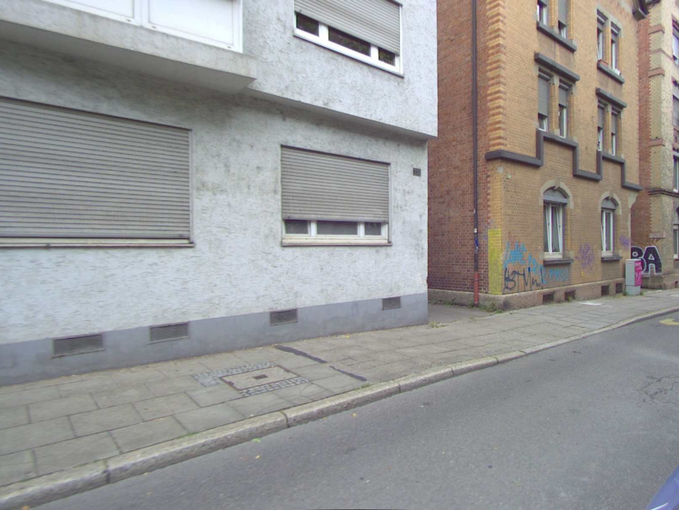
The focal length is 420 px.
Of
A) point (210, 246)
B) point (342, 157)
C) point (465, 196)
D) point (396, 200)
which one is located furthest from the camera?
point (465, 196)

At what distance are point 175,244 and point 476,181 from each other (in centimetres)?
826

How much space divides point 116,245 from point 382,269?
15.0 feet

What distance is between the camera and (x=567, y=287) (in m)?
12.8

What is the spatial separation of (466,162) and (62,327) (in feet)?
32.8

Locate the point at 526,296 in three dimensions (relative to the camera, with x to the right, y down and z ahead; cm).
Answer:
(510, 108, 1129)

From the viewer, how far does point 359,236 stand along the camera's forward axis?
7835mm

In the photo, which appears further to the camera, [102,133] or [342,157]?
[342,157]

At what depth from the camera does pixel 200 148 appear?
19.5 feet

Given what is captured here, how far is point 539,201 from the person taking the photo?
11.9 meters

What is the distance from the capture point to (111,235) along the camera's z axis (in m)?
5.34

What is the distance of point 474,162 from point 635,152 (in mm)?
9912

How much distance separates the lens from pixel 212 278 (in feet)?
20.0

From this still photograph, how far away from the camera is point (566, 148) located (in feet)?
41.9

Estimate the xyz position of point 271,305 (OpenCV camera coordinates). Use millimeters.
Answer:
(-1051, 759, 6651)

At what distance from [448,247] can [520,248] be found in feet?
6.46

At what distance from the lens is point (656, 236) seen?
751 inches

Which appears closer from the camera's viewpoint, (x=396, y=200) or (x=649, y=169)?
(x=396, y=200)

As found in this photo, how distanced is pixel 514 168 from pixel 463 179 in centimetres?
136

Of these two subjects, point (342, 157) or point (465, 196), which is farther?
point (465, 196)

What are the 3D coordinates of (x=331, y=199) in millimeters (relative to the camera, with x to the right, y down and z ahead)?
(-133, -929, 7359)

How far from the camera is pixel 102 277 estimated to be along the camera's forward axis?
17.2 ft

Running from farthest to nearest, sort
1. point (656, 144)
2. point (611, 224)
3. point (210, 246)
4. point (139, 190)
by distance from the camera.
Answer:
1. point (656, 144)
2. point (611, 224)
3. point (210, 246)
4. point (139, 190)
